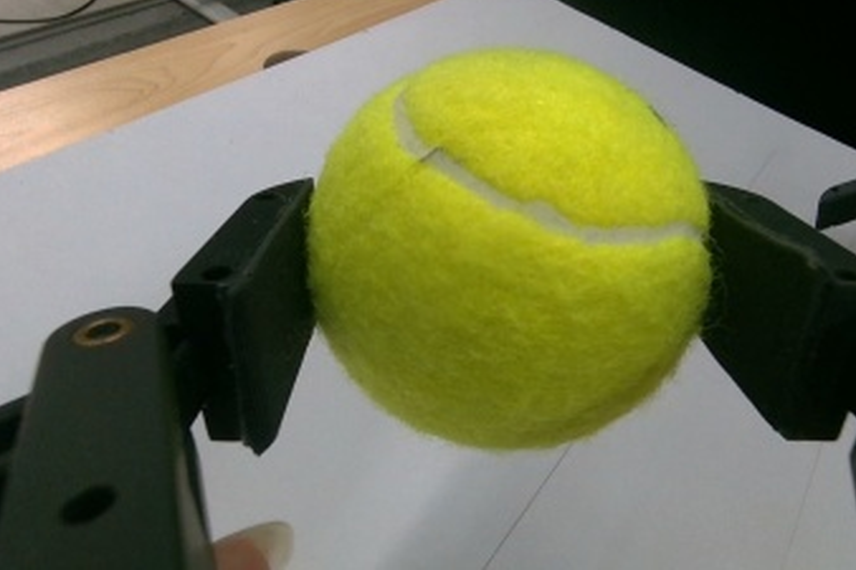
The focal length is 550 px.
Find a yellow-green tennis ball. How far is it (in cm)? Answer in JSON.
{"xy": [507, 211], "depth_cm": 7.6}
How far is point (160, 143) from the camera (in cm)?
30.9
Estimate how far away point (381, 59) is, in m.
0.412
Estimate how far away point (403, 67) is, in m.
0.411
